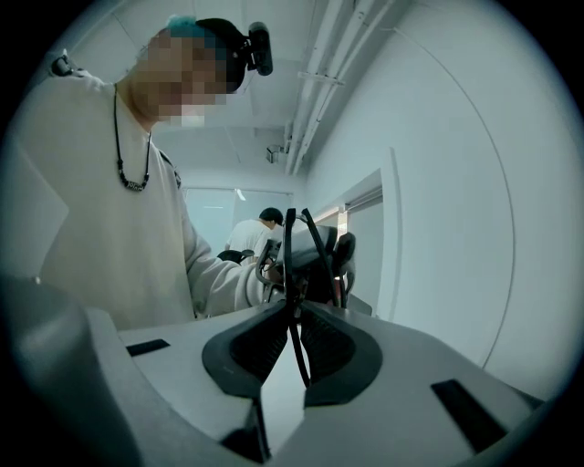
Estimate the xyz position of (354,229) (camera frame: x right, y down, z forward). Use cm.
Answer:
(55.6, -5.8, 124.3)

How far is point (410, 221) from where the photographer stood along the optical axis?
0.514m

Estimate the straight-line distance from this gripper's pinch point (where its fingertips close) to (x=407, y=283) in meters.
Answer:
0.653

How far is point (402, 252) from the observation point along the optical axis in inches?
21.46

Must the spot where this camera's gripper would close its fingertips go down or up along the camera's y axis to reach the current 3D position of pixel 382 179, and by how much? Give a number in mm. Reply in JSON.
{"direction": "up", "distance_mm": 368}

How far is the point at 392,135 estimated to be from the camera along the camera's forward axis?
1.885 feet

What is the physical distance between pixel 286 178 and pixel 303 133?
0.960 metres

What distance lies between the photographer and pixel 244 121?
5.819 feet

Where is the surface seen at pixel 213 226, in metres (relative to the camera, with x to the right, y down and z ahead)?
(-1.463, -0.157, 2.229)

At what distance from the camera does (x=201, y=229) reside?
218.5 centimetres

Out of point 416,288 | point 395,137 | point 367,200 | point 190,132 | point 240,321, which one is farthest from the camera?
point 190,132

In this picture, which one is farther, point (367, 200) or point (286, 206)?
point (286, 206)

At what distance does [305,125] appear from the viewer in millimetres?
1461

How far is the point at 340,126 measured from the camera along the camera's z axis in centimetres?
121.1

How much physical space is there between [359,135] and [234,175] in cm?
216.4

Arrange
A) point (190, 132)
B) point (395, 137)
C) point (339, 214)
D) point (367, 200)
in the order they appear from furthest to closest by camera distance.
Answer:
point (190, 132), point (339, 214), point (367, 200), point (395, 137)

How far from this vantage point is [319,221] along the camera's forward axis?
2084 mm

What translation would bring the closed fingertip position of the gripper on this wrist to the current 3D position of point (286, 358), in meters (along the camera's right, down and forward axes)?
(-0.033, 0.516, 0.403)

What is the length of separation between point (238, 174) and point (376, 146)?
7.483ft

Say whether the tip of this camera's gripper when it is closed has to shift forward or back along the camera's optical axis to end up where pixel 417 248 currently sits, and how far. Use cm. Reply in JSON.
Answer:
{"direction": "forward", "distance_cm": 36.2}

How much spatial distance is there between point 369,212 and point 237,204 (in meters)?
2.107

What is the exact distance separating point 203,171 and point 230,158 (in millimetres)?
560

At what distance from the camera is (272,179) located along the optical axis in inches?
95.39

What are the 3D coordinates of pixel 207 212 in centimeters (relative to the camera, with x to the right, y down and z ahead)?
(-157.7, -40.5, 221.1)

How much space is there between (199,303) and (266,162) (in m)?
2.623

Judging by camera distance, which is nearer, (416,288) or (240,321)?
(240,321)

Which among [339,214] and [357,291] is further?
[339,214]
